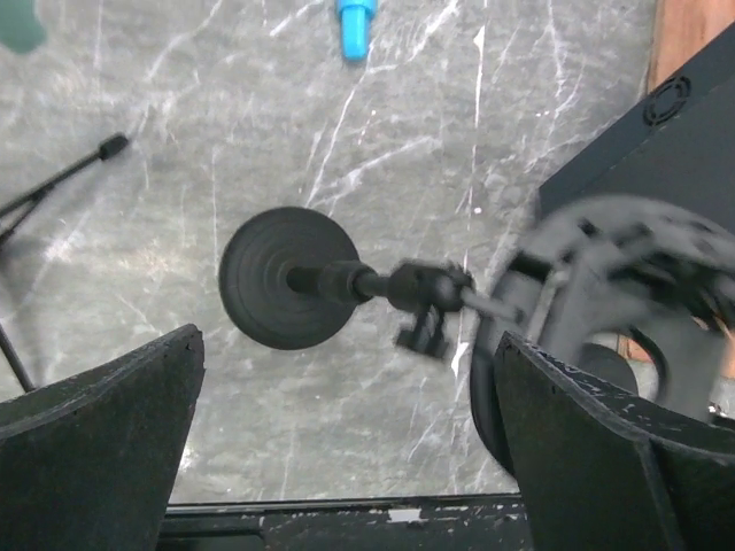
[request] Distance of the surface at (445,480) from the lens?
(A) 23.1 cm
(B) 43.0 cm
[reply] B
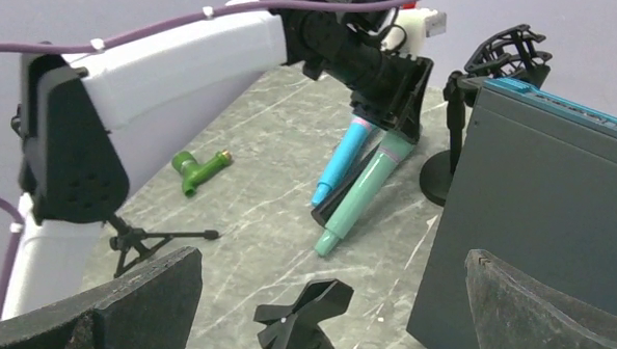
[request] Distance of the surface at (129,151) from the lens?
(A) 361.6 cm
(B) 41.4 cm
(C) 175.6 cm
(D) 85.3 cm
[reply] D
